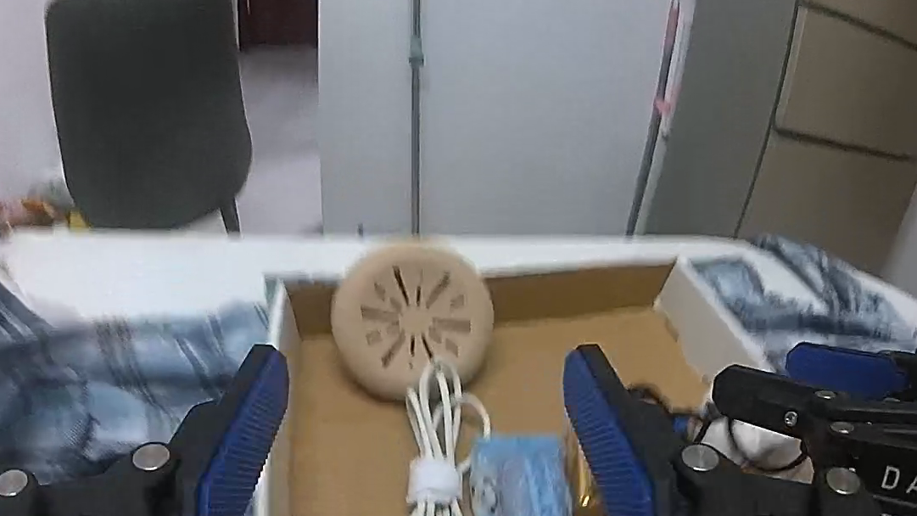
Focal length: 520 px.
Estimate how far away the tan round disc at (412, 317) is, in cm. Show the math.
True span ~ 8.2 cm
Opposite edges: (333, 338), (490, 297)
Span in pixels = sqrt((490 - 333)**2 + (338 - 297)**2) = 162 px
Distance from the camera = focal length * true span / span in pixels = 520 * 8.2 / 162 = 26.3 cm
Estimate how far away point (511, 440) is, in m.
0.213
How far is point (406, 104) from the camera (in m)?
1.325
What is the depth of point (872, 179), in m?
0.831
